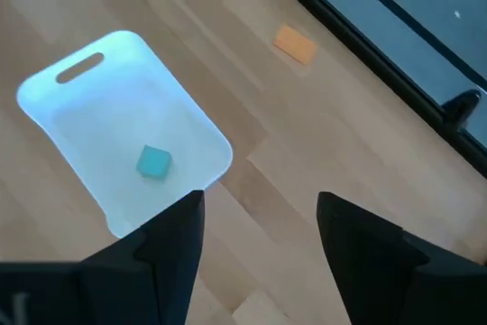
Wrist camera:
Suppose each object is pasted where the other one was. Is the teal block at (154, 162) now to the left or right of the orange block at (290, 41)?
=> right
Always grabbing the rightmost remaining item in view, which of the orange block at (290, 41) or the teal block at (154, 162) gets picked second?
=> the teal block
